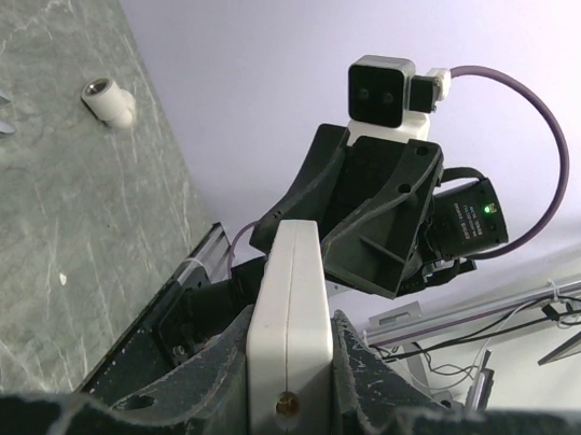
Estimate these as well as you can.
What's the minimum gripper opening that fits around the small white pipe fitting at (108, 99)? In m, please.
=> 0.040 metres
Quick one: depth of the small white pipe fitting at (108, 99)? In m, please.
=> 0.485 metres
